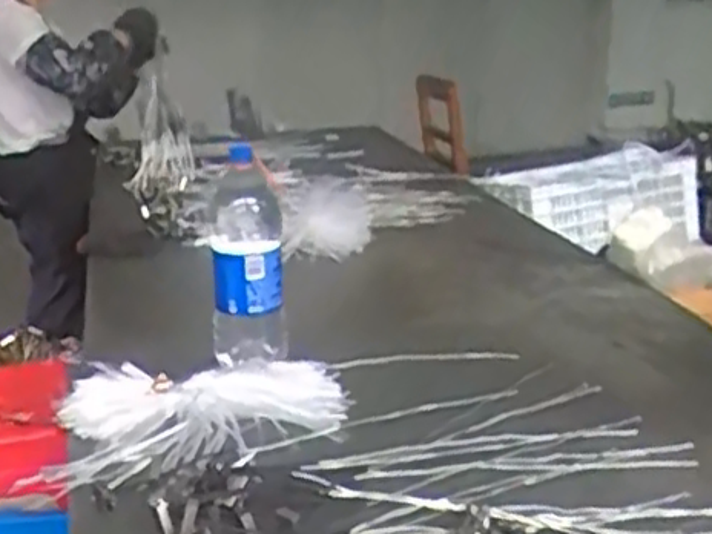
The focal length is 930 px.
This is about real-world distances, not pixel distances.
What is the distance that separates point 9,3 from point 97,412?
1.39m

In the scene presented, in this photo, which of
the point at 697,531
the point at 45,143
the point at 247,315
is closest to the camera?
the point at 697,531

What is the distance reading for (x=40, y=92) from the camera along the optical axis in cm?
226.6

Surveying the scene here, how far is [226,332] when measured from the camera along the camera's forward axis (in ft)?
4.38

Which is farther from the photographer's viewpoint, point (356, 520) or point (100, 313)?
point (100, 313)

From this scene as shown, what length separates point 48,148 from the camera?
2331mm

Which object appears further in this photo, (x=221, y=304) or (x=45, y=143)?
(x=45, y=143)

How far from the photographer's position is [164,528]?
95.0 centimetres

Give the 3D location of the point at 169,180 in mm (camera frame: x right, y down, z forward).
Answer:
(-499, -232, 2480)

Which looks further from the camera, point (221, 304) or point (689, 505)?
point (221, 304)

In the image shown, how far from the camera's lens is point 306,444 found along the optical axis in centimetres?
116.5

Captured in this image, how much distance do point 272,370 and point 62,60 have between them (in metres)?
1.23

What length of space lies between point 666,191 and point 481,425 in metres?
1.49

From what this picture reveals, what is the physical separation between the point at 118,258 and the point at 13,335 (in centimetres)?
66.4

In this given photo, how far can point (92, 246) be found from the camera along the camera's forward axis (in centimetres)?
196.1

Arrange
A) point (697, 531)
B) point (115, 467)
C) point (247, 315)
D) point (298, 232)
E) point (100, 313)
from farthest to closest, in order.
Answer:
point (298, 232) > point (100, 313) > point (247, 315) > point (115, 467) > point (697, 531)

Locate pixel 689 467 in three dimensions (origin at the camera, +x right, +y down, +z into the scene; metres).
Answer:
(0.381, 0.229, 1.064)

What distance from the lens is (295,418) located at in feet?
3.98

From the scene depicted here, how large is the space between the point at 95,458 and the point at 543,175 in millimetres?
1686

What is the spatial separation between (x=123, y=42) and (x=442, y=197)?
0.89m

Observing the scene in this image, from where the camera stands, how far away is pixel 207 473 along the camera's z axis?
106.8cm

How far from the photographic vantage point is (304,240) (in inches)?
76.60

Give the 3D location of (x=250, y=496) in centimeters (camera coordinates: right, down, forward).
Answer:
(-11.5, 25.1, 101.6)
